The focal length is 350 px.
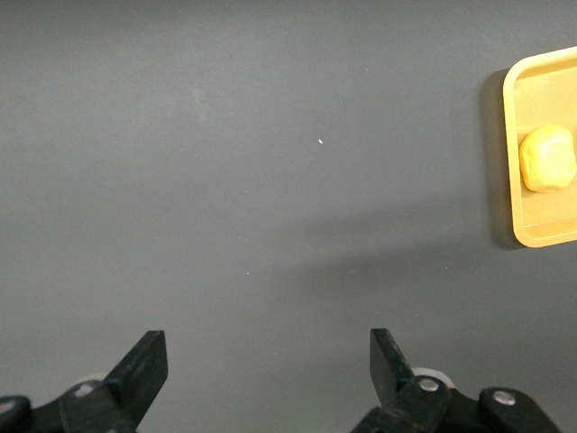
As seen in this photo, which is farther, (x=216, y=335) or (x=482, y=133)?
(x=216, y=335)

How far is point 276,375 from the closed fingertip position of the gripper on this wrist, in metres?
0.446

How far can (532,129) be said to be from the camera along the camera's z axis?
48.7 centimetres

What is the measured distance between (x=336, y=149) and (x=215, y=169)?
17.5 centimetres

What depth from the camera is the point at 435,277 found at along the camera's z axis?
536mm

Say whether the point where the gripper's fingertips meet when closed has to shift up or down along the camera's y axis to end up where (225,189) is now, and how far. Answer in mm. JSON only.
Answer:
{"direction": "up", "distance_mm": 106}

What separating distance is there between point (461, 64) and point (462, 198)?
7.36 inches

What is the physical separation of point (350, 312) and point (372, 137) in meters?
0.268

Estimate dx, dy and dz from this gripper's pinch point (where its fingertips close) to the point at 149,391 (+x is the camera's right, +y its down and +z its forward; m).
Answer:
(-0.044, 0.003, -0.031)

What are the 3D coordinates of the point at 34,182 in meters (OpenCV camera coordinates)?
(-0.371, -0.055, 0.501)

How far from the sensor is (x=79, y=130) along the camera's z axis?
19.18 inches

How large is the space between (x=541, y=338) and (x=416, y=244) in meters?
0.266

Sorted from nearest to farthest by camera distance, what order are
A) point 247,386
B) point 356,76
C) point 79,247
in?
point 356,76
point 79,247
point 247,386

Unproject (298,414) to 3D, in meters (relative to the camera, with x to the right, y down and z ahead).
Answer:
(0.013, 0.325, 0.582)

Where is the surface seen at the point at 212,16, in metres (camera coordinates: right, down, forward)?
(-0.105, -0.270, 0.460)

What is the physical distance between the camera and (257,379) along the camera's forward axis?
568mm

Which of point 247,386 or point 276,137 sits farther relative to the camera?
point 247,386

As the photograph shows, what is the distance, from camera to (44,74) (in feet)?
1.549

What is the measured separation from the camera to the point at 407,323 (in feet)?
1.808

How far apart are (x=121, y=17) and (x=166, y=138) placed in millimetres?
164

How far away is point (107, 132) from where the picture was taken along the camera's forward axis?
48.8 cm

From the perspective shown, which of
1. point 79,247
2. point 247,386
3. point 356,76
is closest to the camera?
point 356,76

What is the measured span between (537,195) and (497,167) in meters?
0.074

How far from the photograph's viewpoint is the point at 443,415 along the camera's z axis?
9.4 centimetres

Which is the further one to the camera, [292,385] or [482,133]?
[292,385]

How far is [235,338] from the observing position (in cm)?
55.4

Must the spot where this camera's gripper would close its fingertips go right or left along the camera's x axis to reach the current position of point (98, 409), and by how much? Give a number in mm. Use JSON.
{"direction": "left", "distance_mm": 42}
